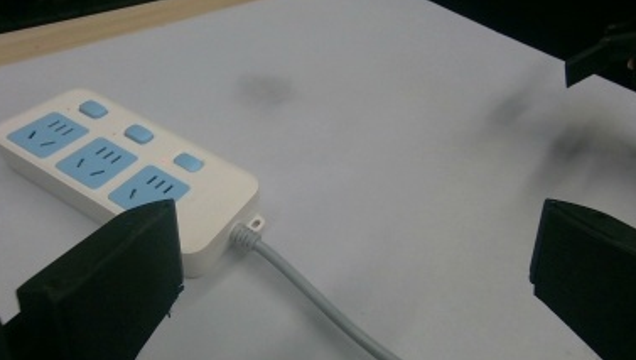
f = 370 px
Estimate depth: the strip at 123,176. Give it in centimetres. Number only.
22.3
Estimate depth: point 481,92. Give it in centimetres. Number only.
42.1
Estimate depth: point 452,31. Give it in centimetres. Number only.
52.1
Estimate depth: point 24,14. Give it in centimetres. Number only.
157.0
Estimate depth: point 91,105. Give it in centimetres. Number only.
25.9
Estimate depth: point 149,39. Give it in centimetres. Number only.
38.4
